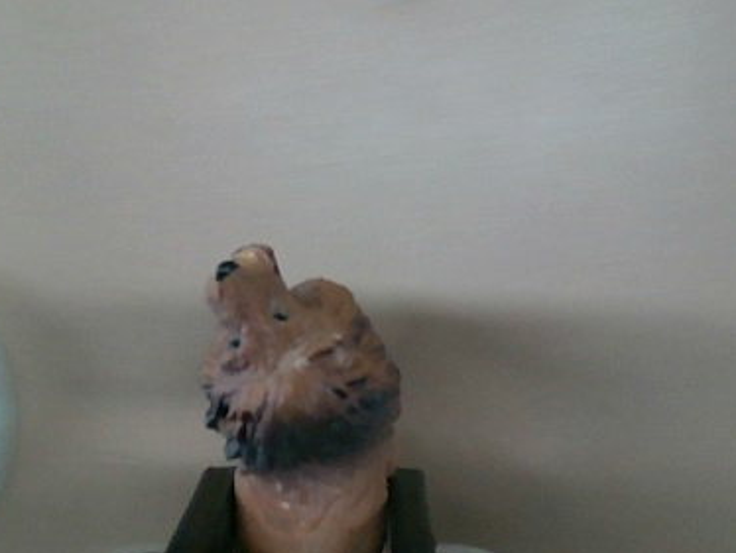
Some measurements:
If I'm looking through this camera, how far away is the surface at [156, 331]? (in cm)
23.9 centimeters

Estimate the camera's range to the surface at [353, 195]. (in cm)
23.0 centimeters

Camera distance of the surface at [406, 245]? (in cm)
23.0 centimeters

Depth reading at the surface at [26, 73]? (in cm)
23.5 centimeters

